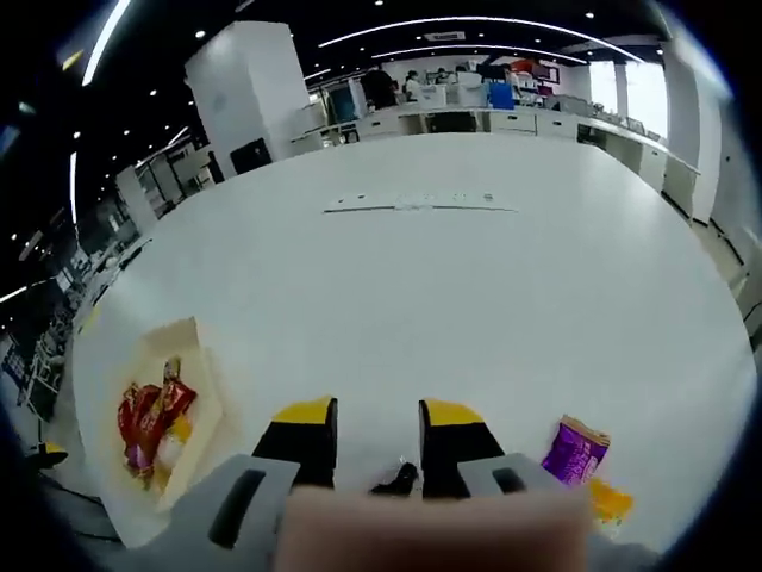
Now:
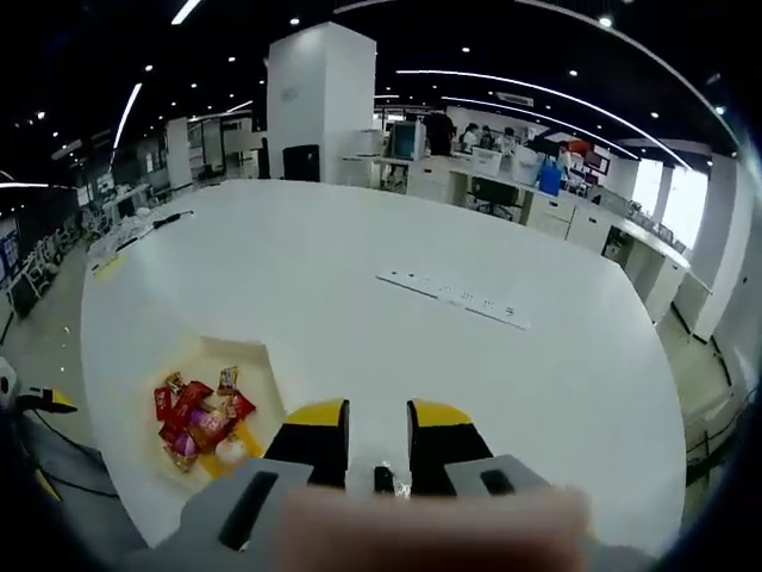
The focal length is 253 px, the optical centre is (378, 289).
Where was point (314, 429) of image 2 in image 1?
on the gripper
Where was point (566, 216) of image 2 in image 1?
[529, 126]
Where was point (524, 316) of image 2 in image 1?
[506, 199]
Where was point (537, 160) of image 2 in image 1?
[482, 80]
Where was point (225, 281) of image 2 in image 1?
[177, 279]
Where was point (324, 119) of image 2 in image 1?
[260, 112]
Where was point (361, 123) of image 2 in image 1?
[298, 104]
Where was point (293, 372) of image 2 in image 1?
[235, 337]
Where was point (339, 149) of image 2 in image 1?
[284, 134]
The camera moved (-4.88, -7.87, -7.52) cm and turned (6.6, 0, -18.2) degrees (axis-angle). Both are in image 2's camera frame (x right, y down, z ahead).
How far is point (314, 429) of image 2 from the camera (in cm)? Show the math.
In image 1: it moves with the camera, so can't triangulate
Depth ≈ 7.6 cm
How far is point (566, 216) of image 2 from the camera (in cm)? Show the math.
In image 1: (529, 126)
Lens distortion: too large to triangulate
Depth ≈ 162.8 cm
